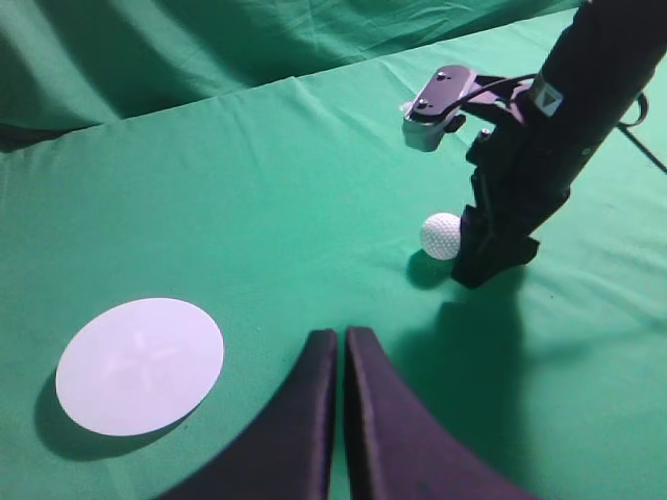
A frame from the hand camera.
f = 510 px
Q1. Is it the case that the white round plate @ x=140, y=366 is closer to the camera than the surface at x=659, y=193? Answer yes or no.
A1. yes

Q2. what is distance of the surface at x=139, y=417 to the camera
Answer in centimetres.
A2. Roughly 35.4 centimetres.

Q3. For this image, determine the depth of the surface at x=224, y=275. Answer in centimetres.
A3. 45.7 centimetres from the camera.

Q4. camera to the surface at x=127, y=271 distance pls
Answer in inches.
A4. The depth is 18.5 inches.

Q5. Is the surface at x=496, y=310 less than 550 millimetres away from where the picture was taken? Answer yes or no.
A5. yes

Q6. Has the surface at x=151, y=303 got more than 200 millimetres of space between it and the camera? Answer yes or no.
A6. yes

